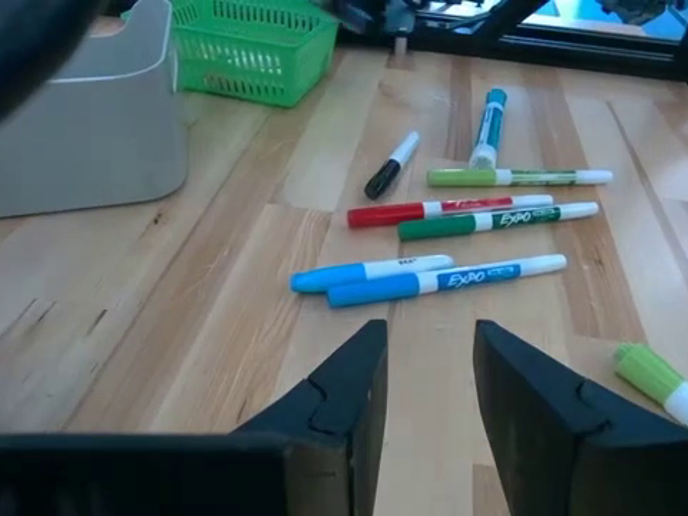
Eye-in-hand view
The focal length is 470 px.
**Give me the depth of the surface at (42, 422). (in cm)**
about 20.1 centimeters

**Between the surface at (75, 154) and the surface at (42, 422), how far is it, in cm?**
about 14.6 centimeters

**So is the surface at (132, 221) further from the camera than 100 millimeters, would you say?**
yes

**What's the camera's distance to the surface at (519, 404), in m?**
about 0.076 meters

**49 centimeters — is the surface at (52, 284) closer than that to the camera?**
yes

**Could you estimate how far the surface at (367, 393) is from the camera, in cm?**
about 7.1 centimeters

